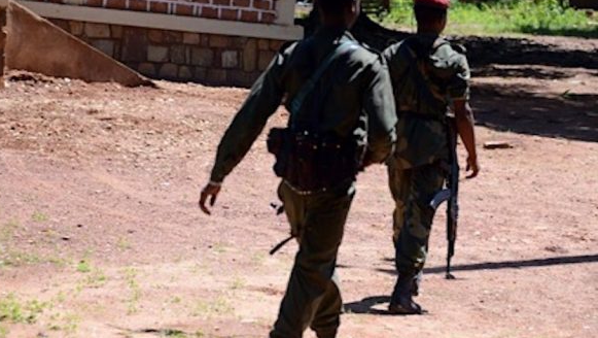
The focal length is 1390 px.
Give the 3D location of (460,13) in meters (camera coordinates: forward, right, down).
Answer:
(32.02, 3.73, -3.57)

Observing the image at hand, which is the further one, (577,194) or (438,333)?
(577,194)

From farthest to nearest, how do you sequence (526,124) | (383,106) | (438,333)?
(526,124), (438,333), (383,106)

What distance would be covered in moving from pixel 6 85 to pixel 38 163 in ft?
8.63

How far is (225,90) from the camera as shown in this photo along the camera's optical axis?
1470cm

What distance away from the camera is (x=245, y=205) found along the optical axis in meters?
10.2

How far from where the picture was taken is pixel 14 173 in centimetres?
1004

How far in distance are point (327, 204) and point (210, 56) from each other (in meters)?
10.1

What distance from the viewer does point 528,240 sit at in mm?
9925

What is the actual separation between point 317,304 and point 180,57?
10.0m

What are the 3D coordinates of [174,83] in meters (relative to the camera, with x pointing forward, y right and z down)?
(14.69, -1.32, -0.90)

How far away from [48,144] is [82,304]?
175 inches

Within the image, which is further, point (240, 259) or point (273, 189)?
point (273, 189)

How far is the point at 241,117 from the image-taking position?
5.28 metres

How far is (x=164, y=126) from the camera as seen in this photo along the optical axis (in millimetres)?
12107

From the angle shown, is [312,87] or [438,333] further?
[438,333]

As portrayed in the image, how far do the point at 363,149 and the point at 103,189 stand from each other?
4.99m

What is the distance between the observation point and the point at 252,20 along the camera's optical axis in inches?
605

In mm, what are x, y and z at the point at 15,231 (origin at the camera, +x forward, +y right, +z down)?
(8398, -1712, 377)

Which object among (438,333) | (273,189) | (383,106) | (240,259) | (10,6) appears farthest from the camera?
(10,6)

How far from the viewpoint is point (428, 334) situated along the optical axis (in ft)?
22.7

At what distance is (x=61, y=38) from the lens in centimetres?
1335

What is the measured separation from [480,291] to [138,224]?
2.36m
